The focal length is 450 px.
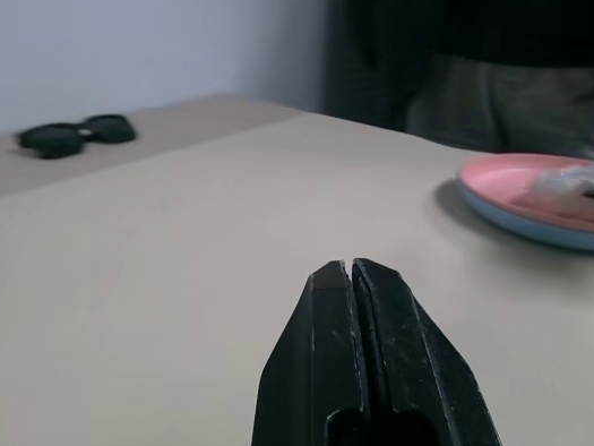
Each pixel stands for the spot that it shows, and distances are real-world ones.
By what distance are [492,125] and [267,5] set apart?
1.647 ft

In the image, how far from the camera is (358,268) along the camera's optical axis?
0.086 meters

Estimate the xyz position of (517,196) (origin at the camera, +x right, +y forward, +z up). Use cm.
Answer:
(22.2, 44.6, 2.7)

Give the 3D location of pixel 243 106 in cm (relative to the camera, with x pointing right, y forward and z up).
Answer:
(-9.4, 80.4, 20.6)

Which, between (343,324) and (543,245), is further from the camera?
(543,245)

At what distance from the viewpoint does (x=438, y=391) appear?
6.0cm

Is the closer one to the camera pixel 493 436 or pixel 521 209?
pixel 493 436

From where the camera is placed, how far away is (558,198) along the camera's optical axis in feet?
1.270

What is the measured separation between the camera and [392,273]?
8.3cm

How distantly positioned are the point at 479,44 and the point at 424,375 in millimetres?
883

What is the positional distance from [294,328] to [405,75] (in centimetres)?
88.9

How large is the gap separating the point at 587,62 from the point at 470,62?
0.668 ft

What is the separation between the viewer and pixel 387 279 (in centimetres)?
8.1

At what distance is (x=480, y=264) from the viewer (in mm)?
336

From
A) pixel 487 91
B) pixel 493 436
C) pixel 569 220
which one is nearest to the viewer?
pixel 493 436

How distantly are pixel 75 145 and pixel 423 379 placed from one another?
1.831 feet

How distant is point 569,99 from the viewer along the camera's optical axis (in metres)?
0.809

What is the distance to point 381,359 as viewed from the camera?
2.48 inches

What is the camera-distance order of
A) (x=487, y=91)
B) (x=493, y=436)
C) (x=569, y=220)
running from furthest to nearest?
(x=487, y=91), (x=569, y=220), (x=493, y=436)

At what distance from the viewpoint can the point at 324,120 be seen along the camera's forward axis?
0.793 m

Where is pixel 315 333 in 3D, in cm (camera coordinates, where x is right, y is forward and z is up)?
(0.3, 6.7, -1.7)

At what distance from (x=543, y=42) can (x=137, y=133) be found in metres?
0.712

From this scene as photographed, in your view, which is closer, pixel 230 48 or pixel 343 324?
pixel 343 324
